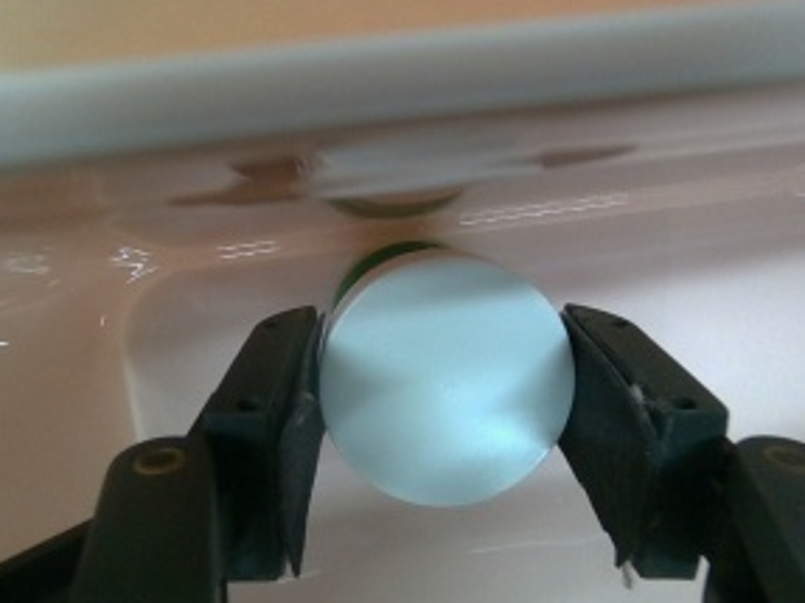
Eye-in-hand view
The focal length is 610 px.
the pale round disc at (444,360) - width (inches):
1.5
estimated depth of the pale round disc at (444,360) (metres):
0.092
